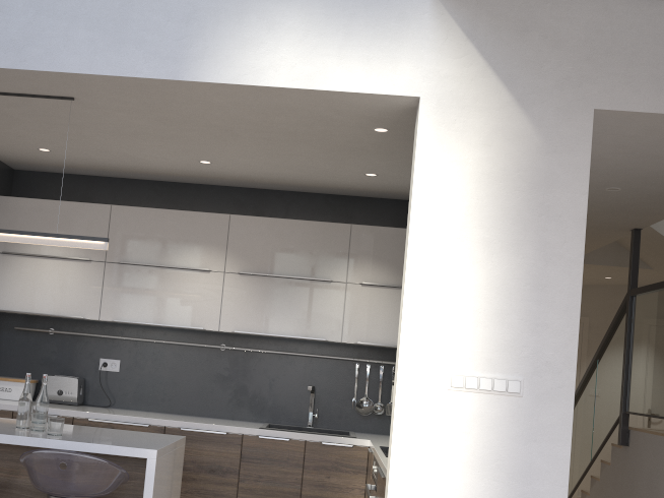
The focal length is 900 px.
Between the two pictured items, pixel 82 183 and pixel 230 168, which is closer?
pixel 230 168

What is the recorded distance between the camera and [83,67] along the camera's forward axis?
4.07 metres

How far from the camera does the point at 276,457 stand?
5607mm

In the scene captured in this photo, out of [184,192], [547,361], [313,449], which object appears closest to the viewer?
[547,361]

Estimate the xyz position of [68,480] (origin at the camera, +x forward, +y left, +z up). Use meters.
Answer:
(3.61, 1.09, -0.95)

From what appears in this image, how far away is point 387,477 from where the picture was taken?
393 cm

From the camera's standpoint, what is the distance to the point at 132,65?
407 cm

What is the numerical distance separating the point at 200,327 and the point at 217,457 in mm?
896

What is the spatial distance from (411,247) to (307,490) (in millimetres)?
2271

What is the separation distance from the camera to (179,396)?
6.25 m

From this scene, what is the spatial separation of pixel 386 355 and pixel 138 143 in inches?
88.9

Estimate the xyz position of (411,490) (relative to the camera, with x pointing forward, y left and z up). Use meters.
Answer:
(3.83, -0.34, -1.03)

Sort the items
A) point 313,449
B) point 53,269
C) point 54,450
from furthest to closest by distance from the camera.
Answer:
point 53,269 → point 313,449 → point 54,450

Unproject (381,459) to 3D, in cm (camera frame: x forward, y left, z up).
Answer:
(443, -24, -104)

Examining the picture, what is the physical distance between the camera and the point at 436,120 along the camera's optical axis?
4041mm

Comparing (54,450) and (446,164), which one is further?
(446,164)

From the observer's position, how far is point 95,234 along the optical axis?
607 centimetres

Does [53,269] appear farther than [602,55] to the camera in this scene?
Yes

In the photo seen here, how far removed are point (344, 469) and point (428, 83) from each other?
2626 millimetres

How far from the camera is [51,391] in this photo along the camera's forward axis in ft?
19.9

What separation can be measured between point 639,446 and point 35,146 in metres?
4.58

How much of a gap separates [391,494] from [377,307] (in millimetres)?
2284

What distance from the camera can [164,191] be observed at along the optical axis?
6435 millimetres
